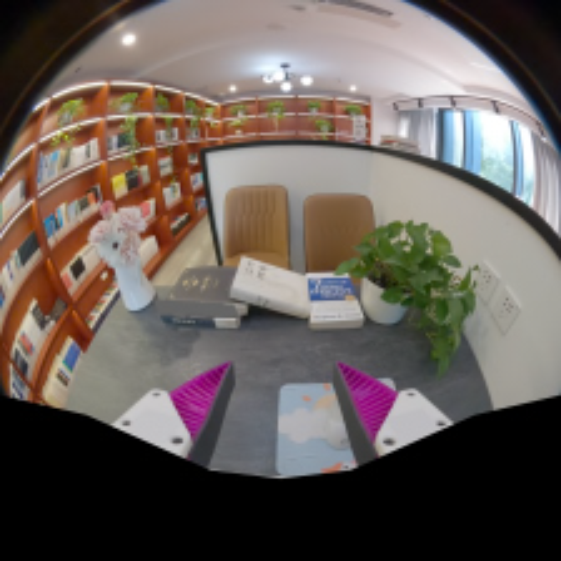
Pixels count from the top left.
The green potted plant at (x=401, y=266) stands 27.8 cm high.
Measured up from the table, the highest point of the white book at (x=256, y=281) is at 10.6 cm.
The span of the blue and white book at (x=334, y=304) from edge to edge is 12.7 cm.
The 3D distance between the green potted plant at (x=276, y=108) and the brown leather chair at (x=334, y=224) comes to 392.7 cm.
